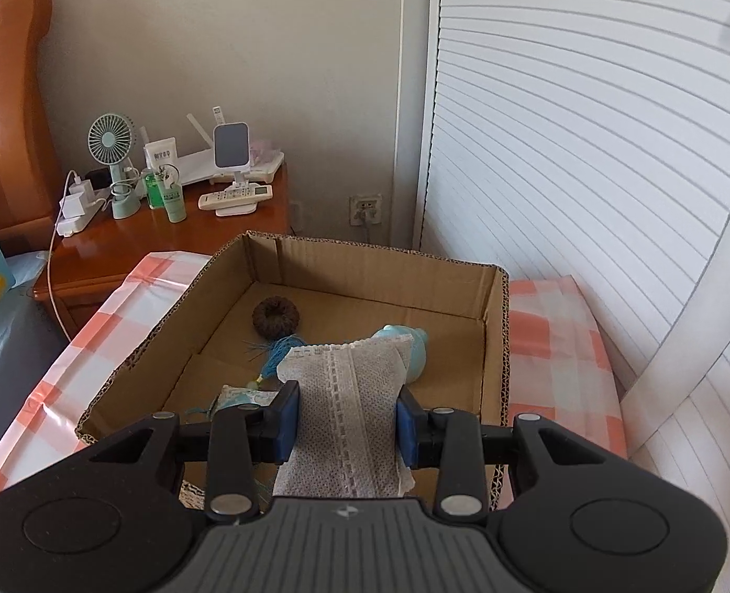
The depth at the spot at [412, 159] is 935 millimetres.
In terms of distance to the camera, between the spot at [491, 26] and the spot at [154, 117] the larger belongs to the spot at [154, 117].
Taking the spot at [541, 121] as the reference, the spot at [92, 32] is farther away by 108 millimetres.
The distance from the camera to the spot at [489, 59] is 530 millimetres.
distance from the spot at [154, 117] to the spot at [491, 26] is roughly 733 millimetres
The camera is separated from the spot at [109, 55] by 608 millimetres.
